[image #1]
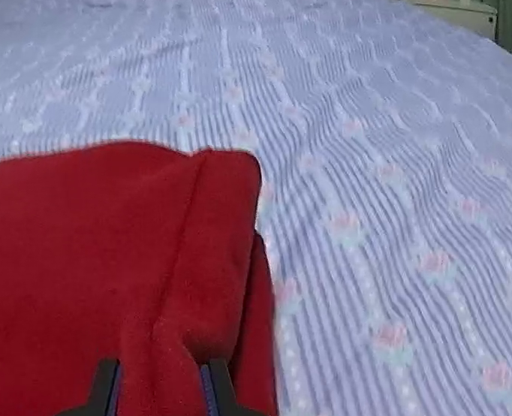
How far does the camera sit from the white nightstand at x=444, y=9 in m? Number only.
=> 1.755
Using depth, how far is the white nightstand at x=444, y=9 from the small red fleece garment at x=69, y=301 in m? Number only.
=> 2.042
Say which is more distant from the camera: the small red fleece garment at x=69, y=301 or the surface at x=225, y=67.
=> surface at x=225, y=67
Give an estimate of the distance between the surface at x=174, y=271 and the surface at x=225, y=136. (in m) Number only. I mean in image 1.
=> 0.254
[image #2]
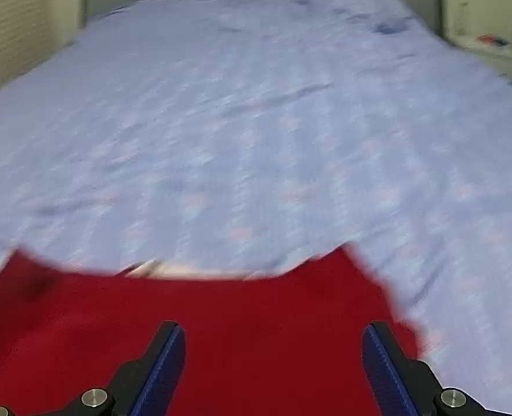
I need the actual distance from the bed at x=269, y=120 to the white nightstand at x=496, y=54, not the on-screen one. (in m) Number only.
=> 1.762
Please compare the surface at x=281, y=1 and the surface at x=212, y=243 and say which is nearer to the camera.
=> surface at x=212, y=243
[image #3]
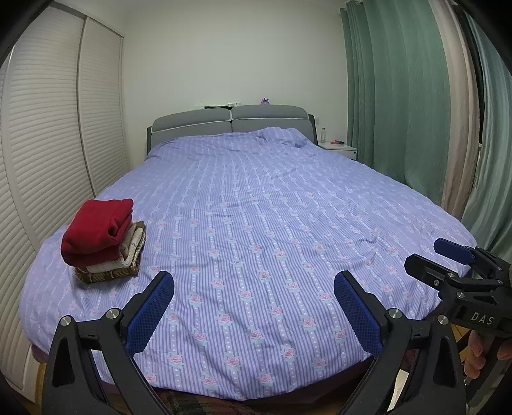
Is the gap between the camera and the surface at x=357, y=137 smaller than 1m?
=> No.
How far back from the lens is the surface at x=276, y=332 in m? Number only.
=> 0.294
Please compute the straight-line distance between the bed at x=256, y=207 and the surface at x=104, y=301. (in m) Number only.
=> 0.501
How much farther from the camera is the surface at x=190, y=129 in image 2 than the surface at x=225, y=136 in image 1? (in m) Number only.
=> 0.100
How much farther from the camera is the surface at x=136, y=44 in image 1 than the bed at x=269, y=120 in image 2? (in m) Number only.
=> 0.145
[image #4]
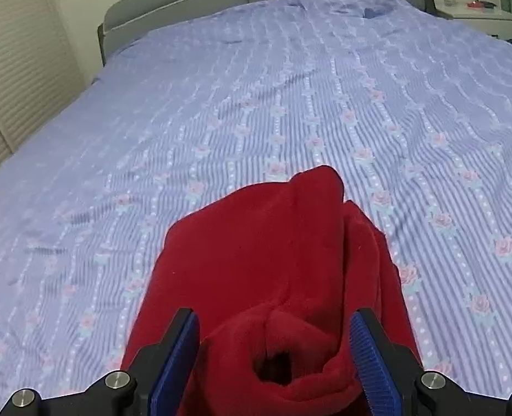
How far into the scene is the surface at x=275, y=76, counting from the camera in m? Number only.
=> 0.629
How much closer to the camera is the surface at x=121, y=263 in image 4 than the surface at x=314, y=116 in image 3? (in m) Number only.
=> 1.833
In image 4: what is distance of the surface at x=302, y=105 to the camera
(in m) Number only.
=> 0.501
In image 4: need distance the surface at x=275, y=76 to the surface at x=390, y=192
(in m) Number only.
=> 0.408
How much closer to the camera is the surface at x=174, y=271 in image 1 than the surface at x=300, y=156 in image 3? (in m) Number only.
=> 1.015
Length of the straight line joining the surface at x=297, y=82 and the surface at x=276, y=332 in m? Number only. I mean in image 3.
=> 2.508
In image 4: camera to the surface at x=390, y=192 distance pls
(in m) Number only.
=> 0.313
